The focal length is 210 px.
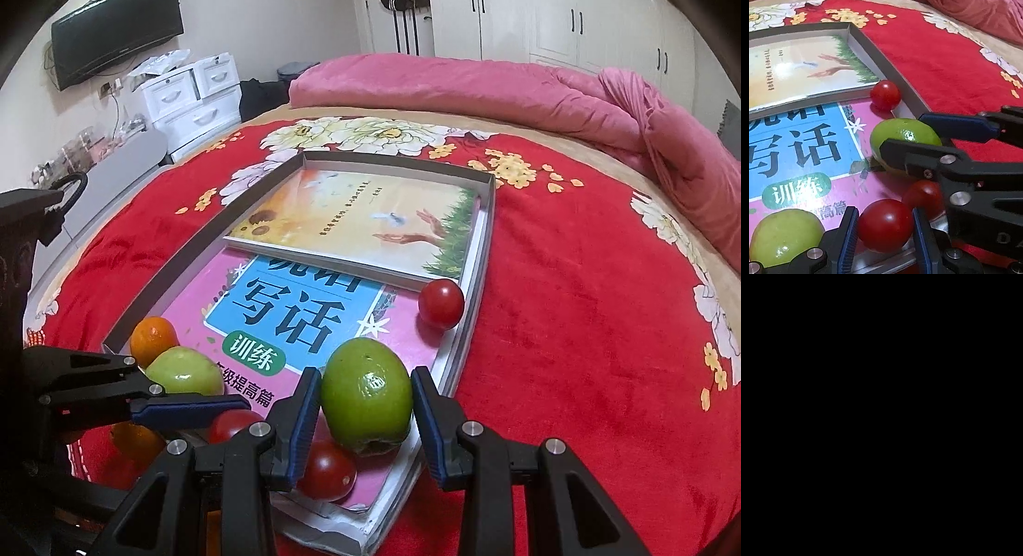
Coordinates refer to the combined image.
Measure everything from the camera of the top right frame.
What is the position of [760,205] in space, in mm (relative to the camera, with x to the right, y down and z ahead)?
(-86, 44, 120)

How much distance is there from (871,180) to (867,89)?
0.094 m

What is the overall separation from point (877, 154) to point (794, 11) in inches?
13.75

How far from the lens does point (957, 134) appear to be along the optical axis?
0.480 feet

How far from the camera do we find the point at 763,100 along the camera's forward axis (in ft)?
0.551

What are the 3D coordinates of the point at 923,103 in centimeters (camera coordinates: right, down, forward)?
(3.3, -3.0, 18.3)

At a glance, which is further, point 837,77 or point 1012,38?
point 1012,38

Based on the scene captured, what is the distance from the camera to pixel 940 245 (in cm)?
8.0

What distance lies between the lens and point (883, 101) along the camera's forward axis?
0.196 m

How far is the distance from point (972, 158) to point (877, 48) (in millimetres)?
162

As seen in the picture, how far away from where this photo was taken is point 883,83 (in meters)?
0.196

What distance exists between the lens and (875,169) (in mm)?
162

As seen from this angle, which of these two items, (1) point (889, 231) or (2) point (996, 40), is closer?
(1) point (889, 231)

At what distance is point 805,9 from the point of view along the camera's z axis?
33.7 centimetres

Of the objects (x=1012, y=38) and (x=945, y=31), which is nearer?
(x=945, y=31)

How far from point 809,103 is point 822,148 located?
0.051 m

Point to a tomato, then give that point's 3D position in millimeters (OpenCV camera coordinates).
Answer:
[885, 226], at (0, 43, 97)

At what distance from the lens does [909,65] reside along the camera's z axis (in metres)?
0.271
